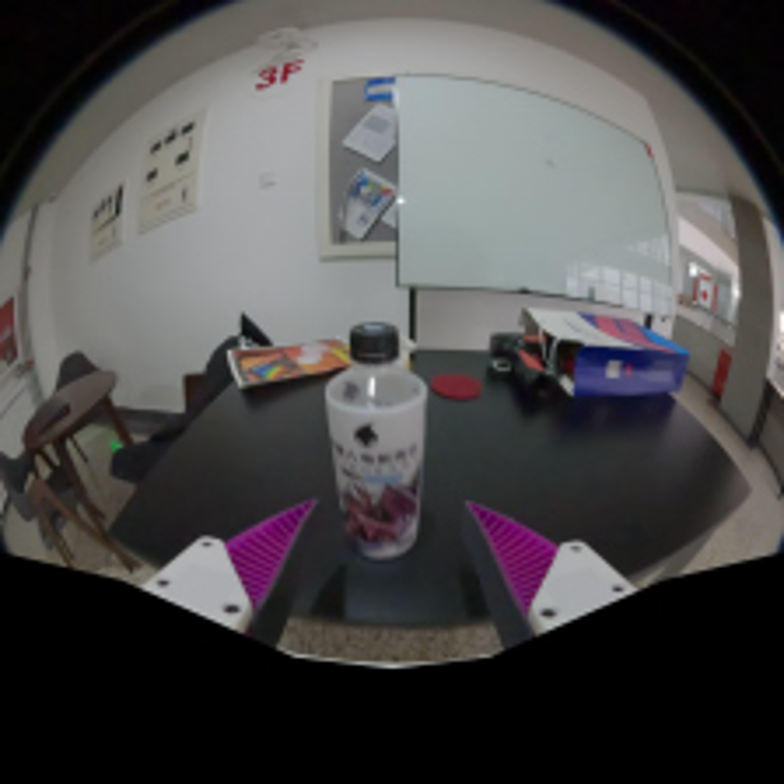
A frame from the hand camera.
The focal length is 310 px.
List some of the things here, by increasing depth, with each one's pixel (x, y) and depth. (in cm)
plastic bottle: [376, 411]; 17.2 cm
blue cardboard box: [582, 355]; 48.0 cm
red round coaster: [460, 386]; 52.8 cm

